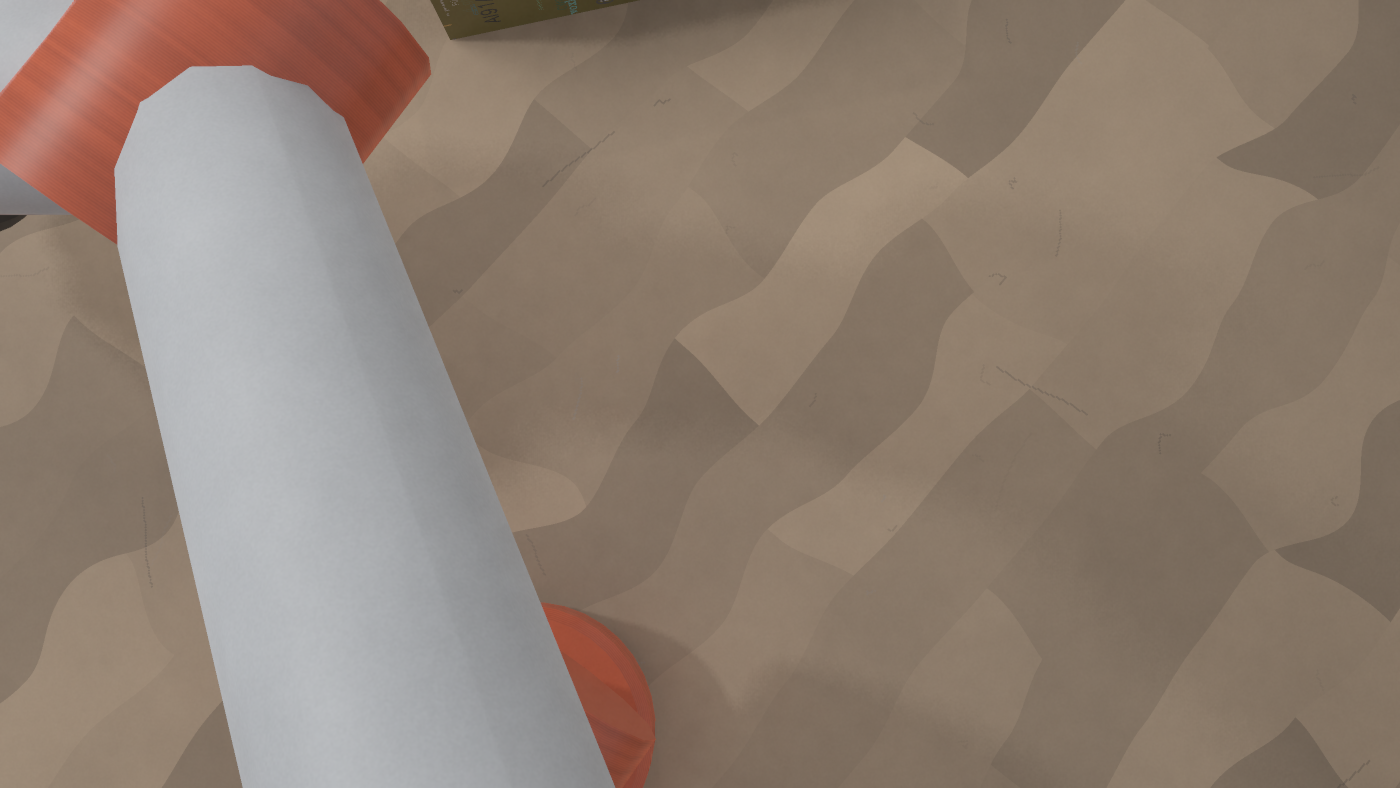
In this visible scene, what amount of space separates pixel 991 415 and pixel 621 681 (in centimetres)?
18.3

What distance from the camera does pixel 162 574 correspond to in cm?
48.9

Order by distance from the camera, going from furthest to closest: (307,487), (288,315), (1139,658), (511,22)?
(511,22)
(1139,658)
(288,315)
(307,487)

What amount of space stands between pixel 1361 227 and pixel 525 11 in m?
0.359

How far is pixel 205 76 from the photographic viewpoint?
268mm

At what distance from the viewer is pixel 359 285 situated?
0.794 feet

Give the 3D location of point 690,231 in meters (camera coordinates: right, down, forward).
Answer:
(-0.004, -0.068, 0.506)

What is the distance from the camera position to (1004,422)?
0.494 m

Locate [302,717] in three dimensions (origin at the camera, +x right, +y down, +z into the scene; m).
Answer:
(-0.062, 0.050, 0.188)

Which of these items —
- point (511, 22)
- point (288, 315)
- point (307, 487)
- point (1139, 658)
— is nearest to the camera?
point (307, 487)

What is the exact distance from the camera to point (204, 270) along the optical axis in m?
0.238

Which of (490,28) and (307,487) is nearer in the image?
(307,487)

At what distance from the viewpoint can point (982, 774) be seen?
1.562 ft

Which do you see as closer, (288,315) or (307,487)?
(307,487)

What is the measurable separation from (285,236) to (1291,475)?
0.411 meters

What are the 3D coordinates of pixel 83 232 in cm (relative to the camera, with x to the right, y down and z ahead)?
(-25.8, -6.8, 50.8)

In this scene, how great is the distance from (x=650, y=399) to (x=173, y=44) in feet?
0.854

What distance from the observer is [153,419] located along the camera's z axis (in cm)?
49.8

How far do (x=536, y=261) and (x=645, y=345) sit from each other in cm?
5.8

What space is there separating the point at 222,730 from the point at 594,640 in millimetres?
159

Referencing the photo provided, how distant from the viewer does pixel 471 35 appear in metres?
0.517

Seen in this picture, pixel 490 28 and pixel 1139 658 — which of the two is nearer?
pixel 1139 658

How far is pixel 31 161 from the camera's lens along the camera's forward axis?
0.265 m
